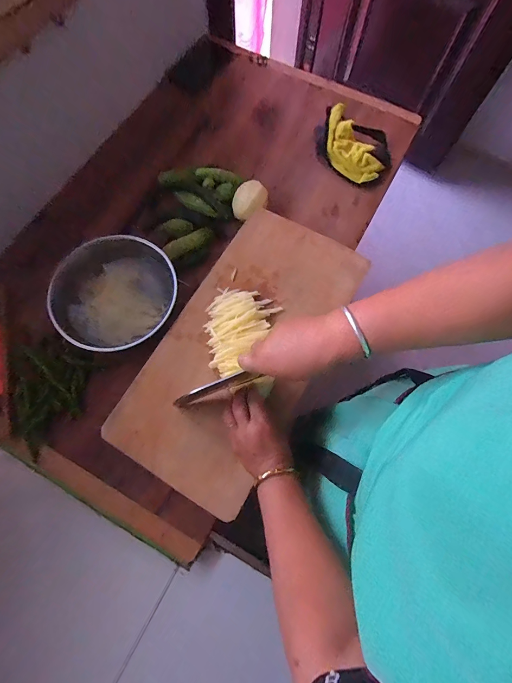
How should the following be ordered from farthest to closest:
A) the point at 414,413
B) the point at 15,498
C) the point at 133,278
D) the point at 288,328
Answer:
the point at 15,498
the point at 133,278
the point at 288,328
the point at 414,413

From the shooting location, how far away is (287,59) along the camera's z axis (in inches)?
65.53

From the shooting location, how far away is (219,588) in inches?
31.97

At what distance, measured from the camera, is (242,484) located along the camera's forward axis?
1.506 feet

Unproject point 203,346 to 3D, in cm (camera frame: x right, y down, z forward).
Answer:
(-8.3, 0.8, 51.0)

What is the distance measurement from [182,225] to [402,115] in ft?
1.926

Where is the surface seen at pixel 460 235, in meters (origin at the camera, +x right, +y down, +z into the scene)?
(0.994, -0.515, 1.567)

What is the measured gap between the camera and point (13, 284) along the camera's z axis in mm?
573

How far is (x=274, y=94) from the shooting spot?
787 millimetres

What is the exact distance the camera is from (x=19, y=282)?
22.71 inches

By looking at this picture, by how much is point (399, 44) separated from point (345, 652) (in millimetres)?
1877

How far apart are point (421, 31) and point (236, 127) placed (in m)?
1.055

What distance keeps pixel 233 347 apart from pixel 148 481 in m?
0.262

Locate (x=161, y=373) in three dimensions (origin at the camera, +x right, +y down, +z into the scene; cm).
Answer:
(-14.8, 5.0, 50.4)

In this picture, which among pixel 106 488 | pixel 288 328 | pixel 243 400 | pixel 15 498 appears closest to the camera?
pixel 288 328

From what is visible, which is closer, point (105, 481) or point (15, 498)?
point (105, 481)

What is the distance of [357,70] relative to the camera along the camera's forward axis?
151.3 centimetres

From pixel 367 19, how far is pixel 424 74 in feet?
1.061

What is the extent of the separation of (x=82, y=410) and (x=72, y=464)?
0.084 m

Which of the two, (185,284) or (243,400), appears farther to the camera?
(185,284)

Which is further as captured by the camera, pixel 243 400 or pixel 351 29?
pixel 351 29

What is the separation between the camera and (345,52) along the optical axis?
4.777 feet

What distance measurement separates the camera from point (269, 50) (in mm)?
1679
